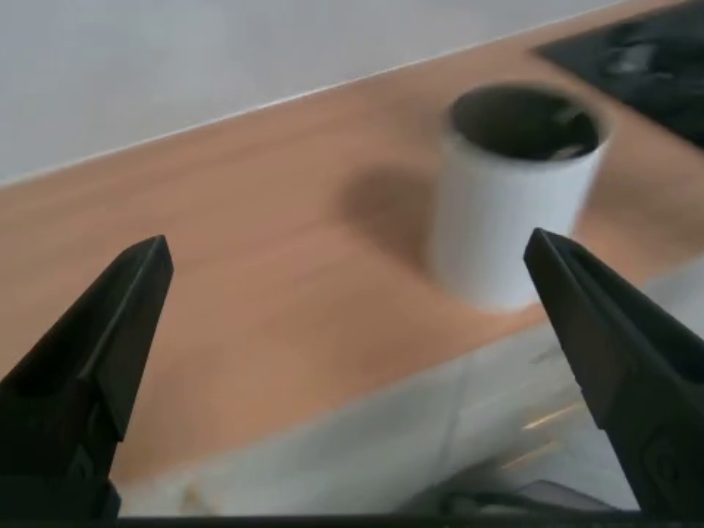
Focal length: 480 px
Along the camera's viewing axis, point (209, 253) is 63.5 cm out.
Along the camera's viewing axis, point (408, 153) is 76.5 cm out.
Along the camera's viewing axis, point (697, 22) is 103.3 cm out.
Along the camera's viewing axis, point (691, 185) is 69.5 cm out.
